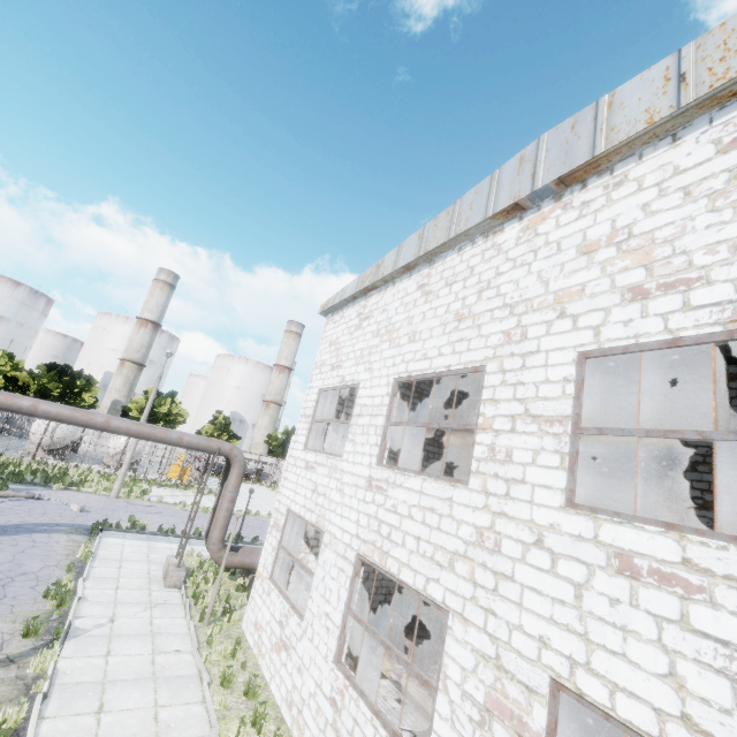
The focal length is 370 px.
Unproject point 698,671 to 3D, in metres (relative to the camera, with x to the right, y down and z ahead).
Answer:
(2.93, 2.70, 3.28)

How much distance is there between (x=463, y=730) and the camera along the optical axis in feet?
15.9

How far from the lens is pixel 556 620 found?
14.3 ft

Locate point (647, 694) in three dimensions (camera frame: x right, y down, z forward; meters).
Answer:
(2.65, 3.10, 3.50)

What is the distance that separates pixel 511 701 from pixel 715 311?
5113mm

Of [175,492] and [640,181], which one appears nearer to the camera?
[640,181]

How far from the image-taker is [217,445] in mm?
14633

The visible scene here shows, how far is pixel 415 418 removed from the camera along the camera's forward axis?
52.3 ft

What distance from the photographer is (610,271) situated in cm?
520

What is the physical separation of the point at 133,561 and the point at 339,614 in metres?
11.7

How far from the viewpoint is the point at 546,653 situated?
4320mm

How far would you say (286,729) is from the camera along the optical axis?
793 centimetres

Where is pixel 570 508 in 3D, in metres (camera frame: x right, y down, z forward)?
(2.55, 1.77, 4.66)

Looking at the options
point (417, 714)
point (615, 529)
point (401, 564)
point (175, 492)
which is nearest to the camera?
point (615, 529)

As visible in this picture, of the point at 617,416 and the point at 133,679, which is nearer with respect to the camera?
the point at 133,679

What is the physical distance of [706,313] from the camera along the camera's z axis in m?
4.09

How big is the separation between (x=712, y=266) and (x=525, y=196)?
3.40m

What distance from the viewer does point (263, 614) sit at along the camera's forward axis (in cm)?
1079

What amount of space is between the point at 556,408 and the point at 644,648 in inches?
107

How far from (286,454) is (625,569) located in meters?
59.4

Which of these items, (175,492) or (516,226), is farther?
(175,492)

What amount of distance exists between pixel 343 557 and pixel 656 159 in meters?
9.12

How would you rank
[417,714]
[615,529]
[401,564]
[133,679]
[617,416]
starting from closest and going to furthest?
[615,529] → [401,564] → [417,714] → [133,679] → [617,416]
